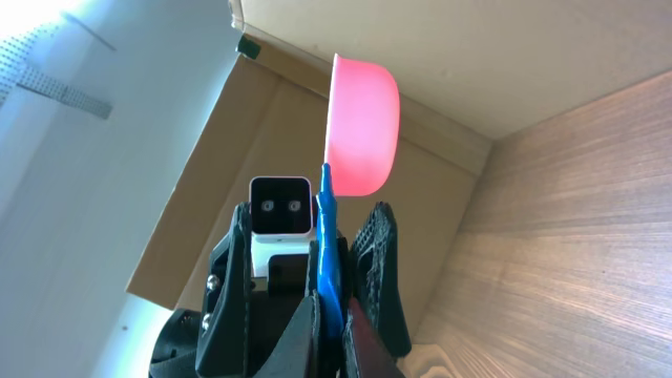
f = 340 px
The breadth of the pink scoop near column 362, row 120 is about 3.2 cm.
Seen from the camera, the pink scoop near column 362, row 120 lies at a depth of 14.7 cm.
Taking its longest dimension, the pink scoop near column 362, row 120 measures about 5.9 cm.
